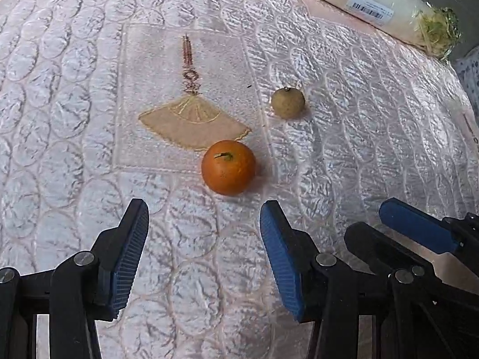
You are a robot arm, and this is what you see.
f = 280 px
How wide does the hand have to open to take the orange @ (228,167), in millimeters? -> I'd put it at 31 mm.
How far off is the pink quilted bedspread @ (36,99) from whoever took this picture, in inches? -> Its depth is about 7.0 in.
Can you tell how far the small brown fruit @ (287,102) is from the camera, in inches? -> That's 7.3 in.
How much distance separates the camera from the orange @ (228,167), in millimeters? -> The orange @ (228,167) sits about 151 mm away.
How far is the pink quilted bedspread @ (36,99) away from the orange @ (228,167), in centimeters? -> It comes to 14.8 cm.
